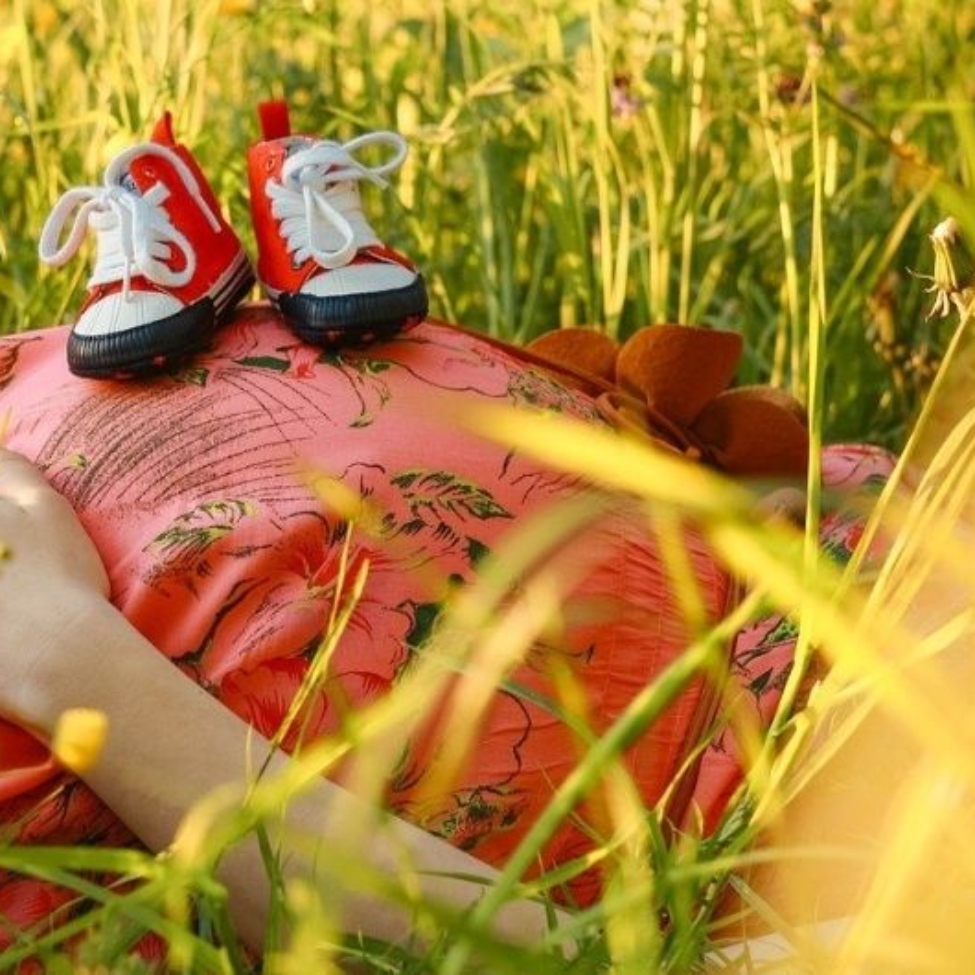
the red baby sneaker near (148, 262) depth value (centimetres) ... 119
